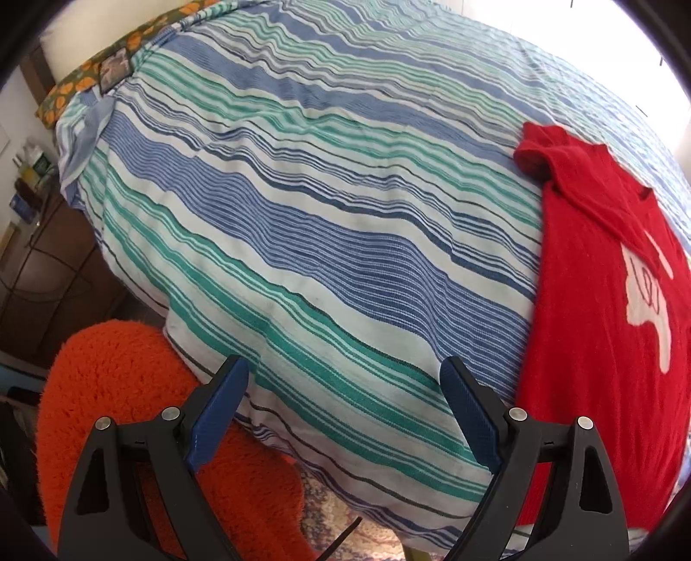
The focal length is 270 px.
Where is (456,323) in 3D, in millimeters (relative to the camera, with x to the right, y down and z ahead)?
(55, 19, 119)

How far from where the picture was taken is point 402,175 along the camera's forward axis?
163mm

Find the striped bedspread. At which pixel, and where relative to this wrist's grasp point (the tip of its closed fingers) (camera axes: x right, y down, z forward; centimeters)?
(302, 216), offset (-2.4, -7.5, 1.8)

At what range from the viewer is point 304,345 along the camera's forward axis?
0.343 feet

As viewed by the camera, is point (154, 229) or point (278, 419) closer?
point (278, 419)

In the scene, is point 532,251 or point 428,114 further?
point 428,114

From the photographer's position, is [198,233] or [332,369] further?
[198,233]

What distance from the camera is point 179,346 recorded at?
10.7cm

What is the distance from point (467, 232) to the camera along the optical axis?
0.464 ft

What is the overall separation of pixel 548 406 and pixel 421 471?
0.07 m

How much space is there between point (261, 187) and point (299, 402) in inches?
5.36

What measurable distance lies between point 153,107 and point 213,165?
205 mm

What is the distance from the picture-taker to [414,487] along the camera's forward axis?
81 mm

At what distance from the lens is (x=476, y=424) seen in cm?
7.0

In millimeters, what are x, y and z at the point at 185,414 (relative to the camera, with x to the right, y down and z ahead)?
(-49, 40, 64)

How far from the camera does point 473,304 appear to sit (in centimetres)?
12.2

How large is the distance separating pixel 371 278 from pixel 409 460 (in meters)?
0.09

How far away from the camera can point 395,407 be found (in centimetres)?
9.5

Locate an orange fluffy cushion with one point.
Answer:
(130, 410)
